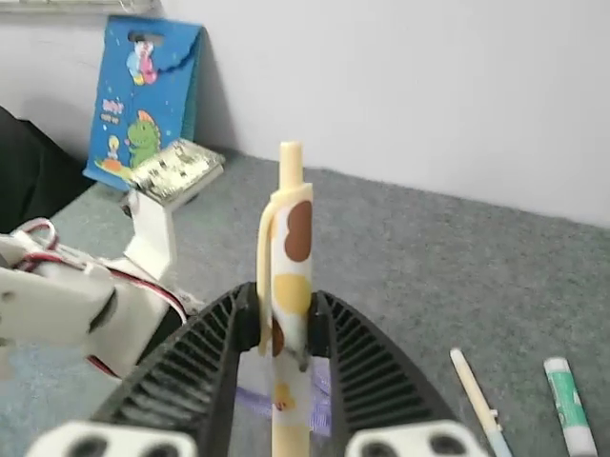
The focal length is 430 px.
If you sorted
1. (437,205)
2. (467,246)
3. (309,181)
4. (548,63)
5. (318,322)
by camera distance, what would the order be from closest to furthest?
(318,322) < (548,63) < (467,246) < (437,205) < (309,181)

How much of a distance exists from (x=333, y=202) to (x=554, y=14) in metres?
0.334

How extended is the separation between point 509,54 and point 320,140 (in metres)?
0.277

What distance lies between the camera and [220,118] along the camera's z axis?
708mm

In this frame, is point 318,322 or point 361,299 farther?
point 361,299

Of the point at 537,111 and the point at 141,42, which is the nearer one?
the point at 537,111

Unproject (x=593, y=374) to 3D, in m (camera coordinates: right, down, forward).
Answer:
(0.253, 0.132, 0.390)

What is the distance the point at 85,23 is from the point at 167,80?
28.7cm

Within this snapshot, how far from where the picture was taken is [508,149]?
51.0 centimetres

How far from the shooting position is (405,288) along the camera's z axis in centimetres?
49.0

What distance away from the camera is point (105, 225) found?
2.173 feet

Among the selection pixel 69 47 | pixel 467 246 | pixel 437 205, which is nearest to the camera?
pixel 467 246

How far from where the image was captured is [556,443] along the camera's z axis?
356mm

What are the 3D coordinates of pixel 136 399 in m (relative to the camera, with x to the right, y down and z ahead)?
(-0.033, 0.032, 0.081)

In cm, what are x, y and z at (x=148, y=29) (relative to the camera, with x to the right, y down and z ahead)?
(-25.2, -30.3, 65.5)

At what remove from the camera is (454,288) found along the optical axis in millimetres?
480

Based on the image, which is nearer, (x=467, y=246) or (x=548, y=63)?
(x=548, y=63)

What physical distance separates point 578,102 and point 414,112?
17.4 centimetres

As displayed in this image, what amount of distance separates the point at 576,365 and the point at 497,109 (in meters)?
0.277

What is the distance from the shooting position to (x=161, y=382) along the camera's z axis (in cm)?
8.6

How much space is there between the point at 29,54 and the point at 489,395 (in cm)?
109.0

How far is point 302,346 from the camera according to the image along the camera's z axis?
4.87 inches

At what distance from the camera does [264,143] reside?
0.699m
